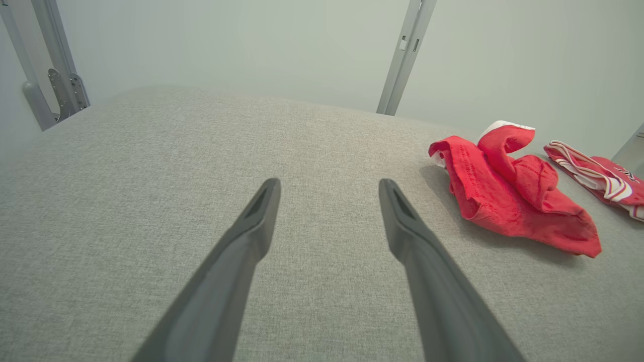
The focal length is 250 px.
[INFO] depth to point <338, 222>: 0.231m.
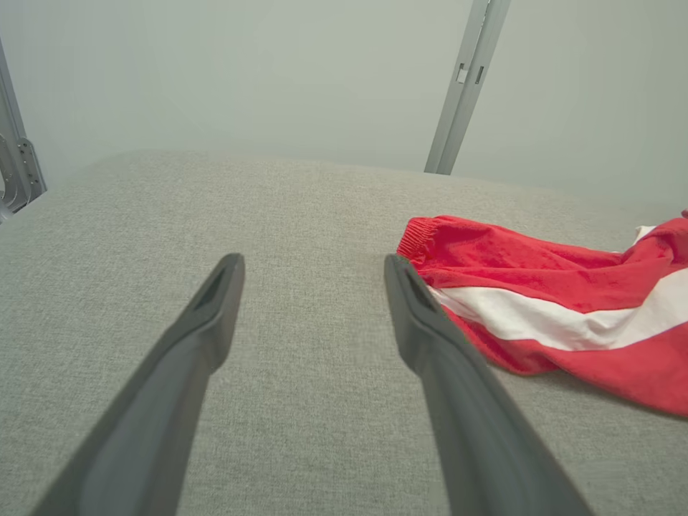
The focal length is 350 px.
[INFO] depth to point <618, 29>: 0.635m.
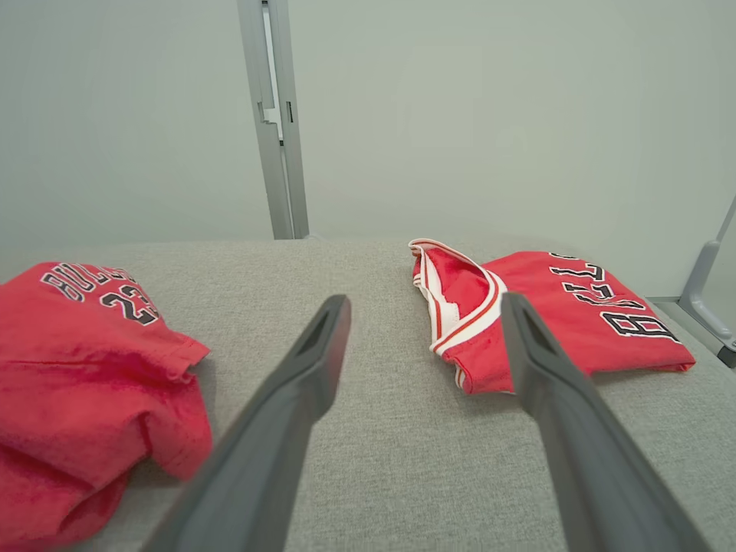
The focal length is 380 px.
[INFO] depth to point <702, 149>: 0.694m.
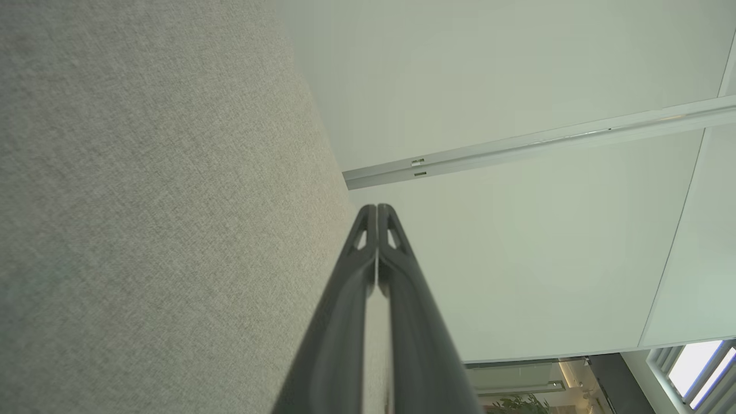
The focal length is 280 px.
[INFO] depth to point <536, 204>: 0.773m.
